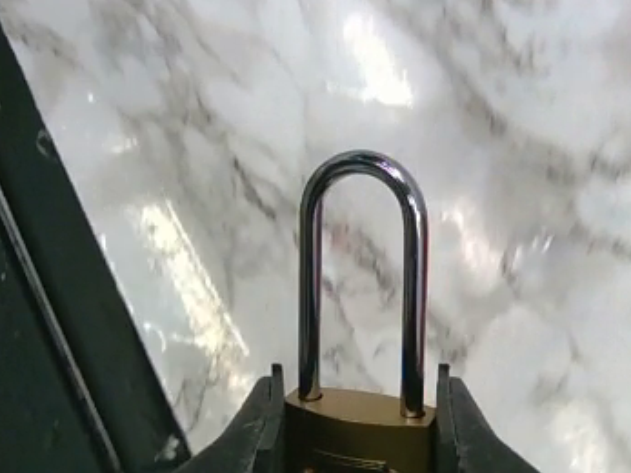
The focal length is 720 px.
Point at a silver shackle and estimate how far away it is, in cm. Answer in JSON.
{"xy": [368, 162], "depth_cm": 12.0}
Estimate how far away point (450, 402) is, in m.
0.125
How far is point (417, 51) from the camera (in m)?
0.300
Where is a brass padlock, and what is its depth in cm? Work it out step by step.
Pixel: (360, 448)
Opposite edges: (299, 347), (422, 347)
Apparent size = 422 - 299 = 123 px
True size ≈ 2.4 cm
Distance from the camera = focal length · true size / apparent size = 720 · 2.4 / 123 = 14.0 cm
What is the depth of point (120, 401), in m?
0.295
